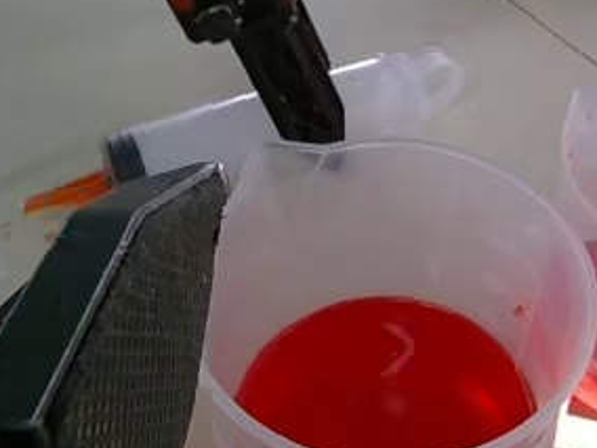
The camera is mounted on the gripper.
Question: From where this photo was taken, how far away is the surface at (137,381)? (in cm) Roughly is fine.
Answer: 8 cm

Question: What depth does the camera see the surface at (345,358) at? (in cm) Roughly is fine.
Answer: 25 cm

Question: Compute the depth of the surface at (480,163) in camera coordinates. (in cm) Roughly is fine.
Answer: 21 cm

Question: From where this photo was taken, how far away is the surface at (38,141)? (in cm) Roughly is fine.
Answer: 38 cm

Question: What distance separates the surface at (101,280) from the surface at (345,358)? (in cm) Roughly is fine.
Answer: 19 cm

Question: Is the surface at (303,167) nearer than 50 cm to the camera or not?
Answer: yes

